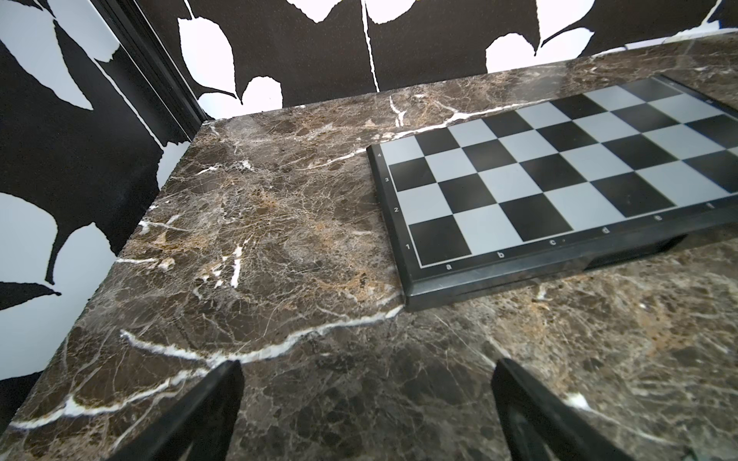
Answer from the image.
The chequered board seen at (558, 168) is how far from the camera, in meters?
Depth: 0.187 m.
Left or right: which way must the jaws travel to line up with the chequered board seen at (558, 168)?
I'm going with right.
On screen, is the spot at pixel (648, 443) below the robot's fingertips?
Yes.
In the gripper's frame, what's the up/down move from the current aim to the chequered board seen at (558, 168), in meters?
I'd say 0.037 m up.
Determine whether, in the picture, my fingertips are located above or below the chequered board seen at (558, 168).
The fingertips appear below the chequered board seen at (558, 168) in the picture.
